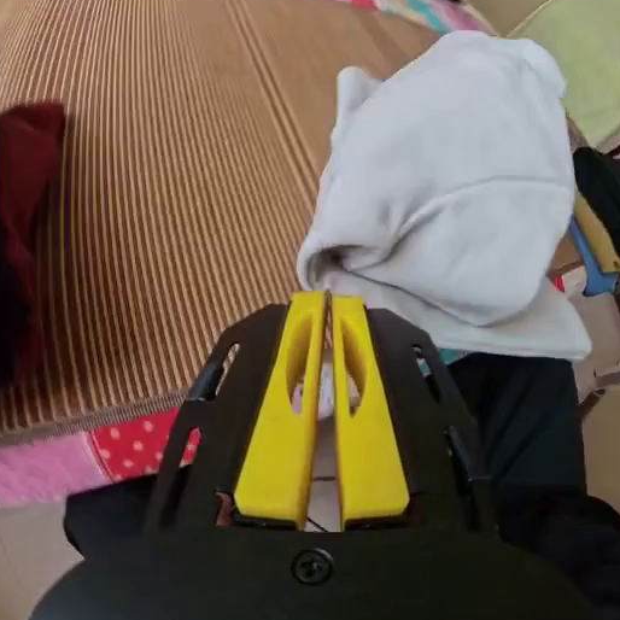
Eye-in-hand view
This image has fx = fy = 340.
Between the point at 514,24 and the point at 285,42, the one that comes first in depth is the point at 285,42.
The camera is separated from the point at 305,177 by 50.3 centimetres.
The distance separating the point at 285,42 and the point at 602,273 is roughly 107.5 centimetres.
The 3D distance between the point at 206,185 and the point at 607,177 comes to 107.6 centimetres.
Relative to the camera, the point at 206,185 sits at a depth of 44.2 centimetres.
